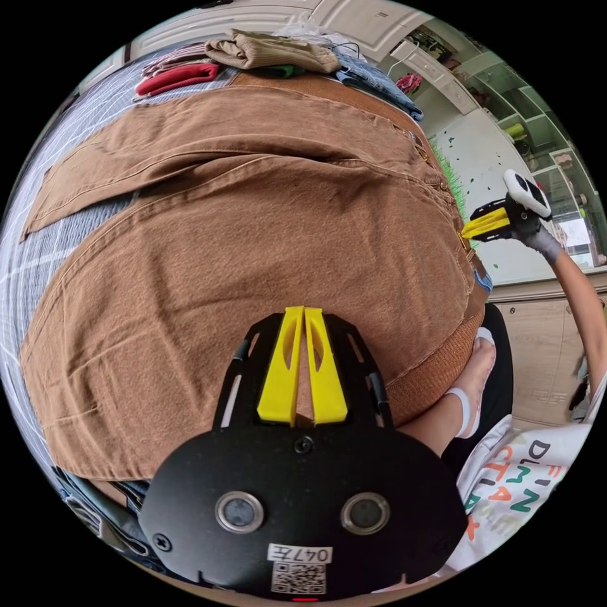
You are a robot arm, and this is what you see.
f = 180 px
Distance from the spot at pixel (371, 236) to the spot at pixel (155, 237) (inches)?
22.2 inches
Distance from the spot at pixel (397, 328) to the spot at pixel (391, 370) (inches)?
4.9 inches
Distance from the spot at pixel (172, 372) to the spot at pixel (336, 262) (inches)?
17.9 inches
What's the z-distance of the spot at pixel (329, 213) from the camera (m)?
0.433 metres
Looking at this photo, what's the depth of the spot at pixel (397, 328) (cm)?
48.1 centimetres
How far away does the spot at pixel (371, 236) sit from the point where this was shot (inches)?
18.4 inches
